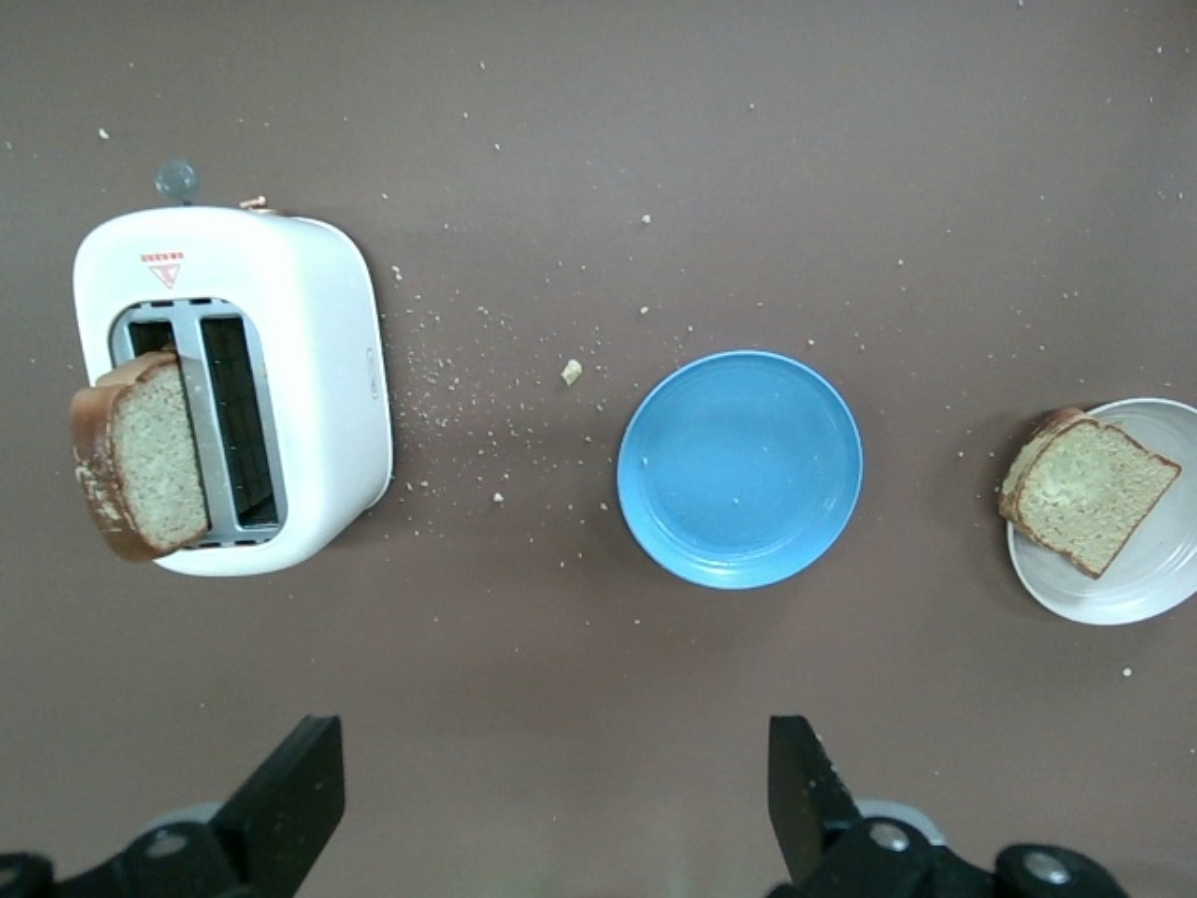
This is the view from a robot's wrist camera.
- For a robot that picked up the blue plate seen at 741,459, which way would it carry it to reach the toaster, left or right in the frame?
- Left.
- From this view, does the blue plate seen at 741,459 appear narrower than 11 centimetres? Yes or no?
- No.
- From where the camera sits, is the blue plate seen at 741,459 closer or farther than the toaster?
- Farther.
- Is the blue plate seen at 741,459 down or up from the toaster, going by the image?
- Down.
